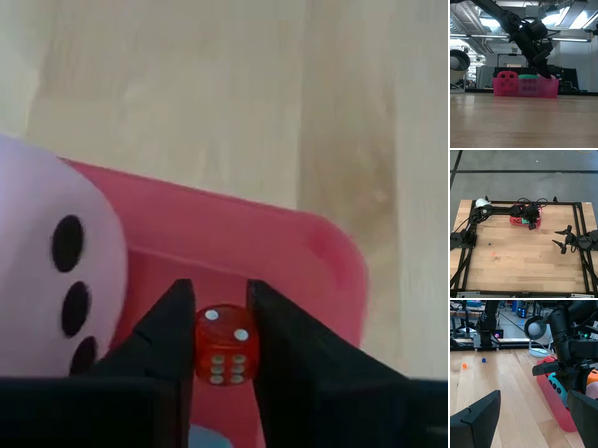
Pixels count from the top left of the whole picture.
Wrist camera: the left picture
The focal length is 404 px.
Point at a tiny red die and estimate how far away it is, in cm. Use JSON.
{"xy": [223, 345], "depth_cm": 8.0}
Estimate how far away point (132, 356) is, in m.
0.065
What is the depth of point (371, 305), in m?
0.172
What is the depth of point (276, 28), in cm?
21.5
